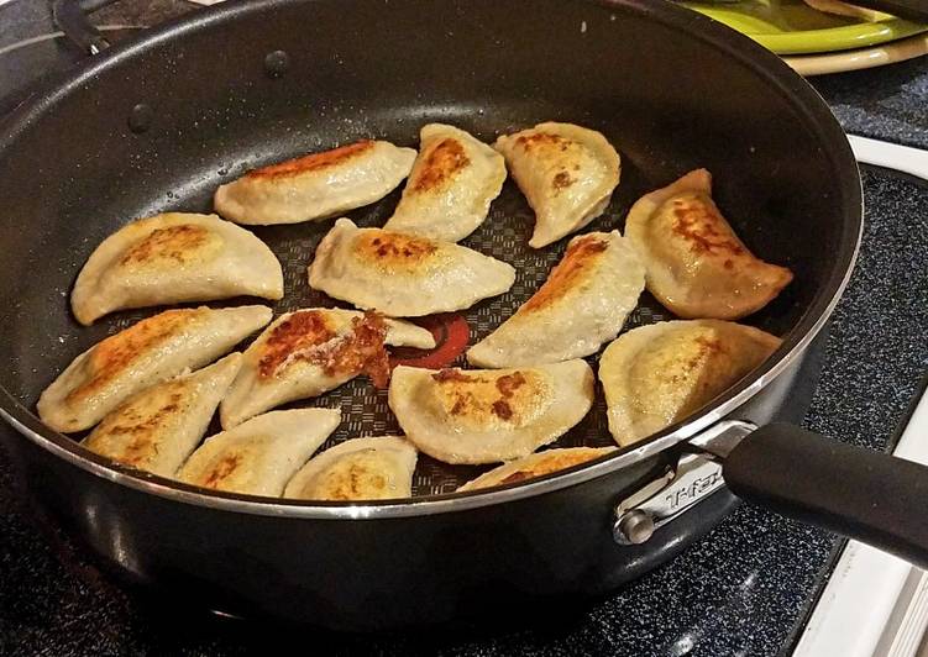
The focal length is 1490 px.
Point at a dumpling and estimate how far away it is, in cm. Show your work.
Location: (143, 361)
Opposite edges: (40, 410), (265, 306)
Apparent size = √((265 - 40)² + (410 - 306)²) = 248 px
Actual size ≈ 8.0 cm
Distance from the camera = focal length × actual size / apparent size = 1490 × 8.0 / 248 = 48.1 cm
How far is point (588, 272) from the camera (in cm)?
49.1
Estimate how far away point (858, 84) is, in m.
0.597
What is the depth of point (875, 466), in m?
0.347
